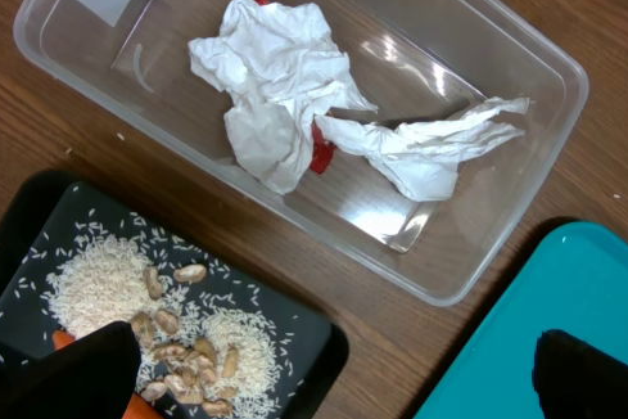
**How much left-right adjustment before the fingers are lined up with the black tray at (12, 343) in inches? Answer in JSON. Count right as positive.**
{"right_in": -10.3}

**i need the depth for the black tray
Measure in inches. Answer in JSON.**
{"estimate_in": 13.0}

